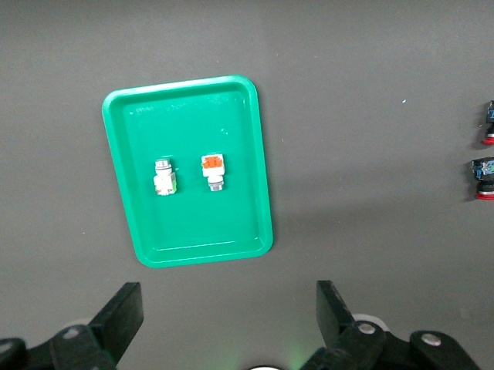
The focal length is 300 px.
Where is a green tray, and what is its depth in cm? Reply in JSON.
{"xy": [189, 119], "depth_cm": 53.5}
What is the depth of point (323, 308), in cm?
13.7
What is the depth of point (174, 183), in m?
0.543
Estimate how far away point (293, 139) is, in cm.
54.8
